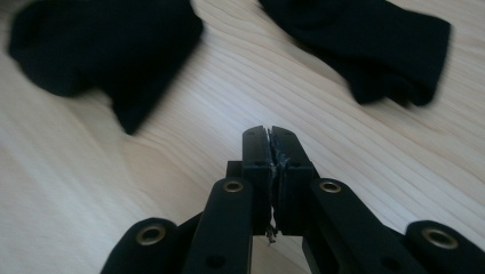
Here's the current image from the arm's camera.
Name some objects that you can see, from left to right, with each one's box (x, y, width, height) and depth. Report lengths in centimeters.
black sock: [9, 0, 193, 134]; 15.8 cm
black sock: [260, 0, 191, 105]; 16.1 cm

